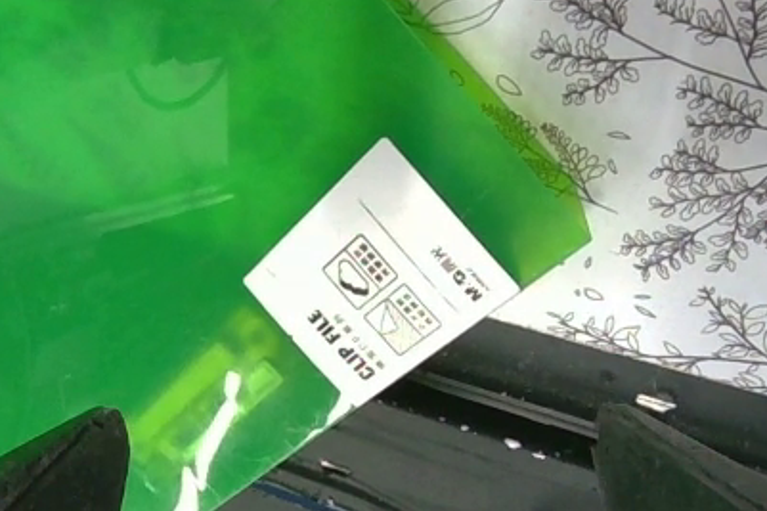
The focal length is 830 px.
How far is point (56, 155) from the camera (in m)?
0.275
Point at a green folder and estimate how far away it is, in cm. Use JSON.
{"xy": [83, 64], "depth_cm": 25.1}
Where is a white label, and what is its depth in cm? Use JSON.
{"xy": [381, 278], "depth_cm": 22.9}
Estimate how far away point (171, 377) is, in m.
0.296
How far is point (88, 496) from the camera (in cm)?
12.9
